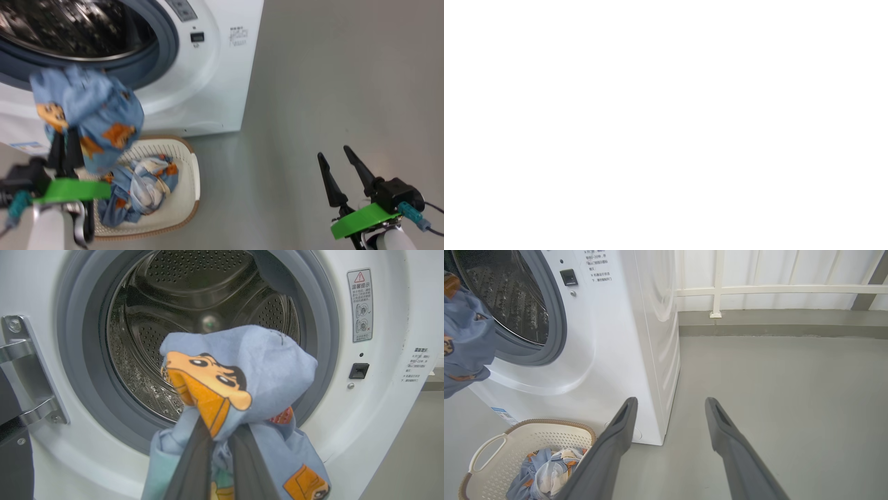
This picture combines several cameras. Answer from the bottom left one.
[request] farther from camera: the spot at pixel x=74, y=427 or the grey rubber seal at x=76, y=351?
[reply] the spot at pixel x=74, y=427
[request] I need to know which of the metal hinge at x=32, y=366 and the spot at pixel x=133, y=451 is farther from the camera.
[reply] the spot at pixel x=133, y=451
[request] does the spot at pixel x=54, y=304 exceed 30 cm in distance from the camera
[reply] no
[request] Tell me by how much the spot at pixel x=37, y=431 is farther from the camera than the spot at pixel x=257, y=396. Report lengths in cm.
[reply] 14.6 cm
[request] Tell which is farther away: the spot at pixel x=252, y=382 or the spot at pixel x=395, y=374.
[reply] the spot at pixel x=395, y=374
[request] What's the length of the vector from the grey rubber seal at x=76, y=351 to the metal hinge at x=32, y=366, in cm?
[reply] 5.0 cm
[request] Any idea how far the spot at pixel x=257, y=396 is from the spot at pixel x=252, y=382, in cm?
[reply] 0.6 cm
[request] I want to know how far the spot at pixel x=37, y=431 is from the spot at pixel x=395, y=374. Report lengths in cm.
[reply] 45.3 cm
